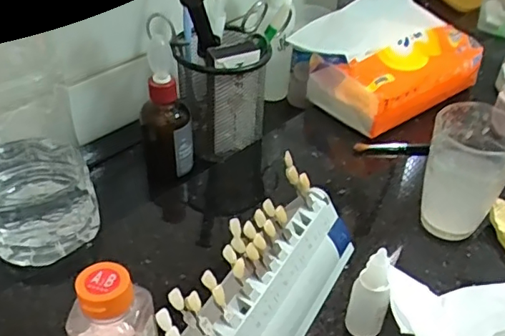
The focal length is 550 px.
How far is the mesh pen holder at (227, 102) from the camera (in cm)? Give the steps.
Endpoints: (226, 26), (226, 158)
Physical size ≈ 12.4 cm
Size in pixels = 158 − 26 = 132 px
Depth = focal length × physical size / size in pixels = 550 × 12.4 / 132 = 51.7 cm
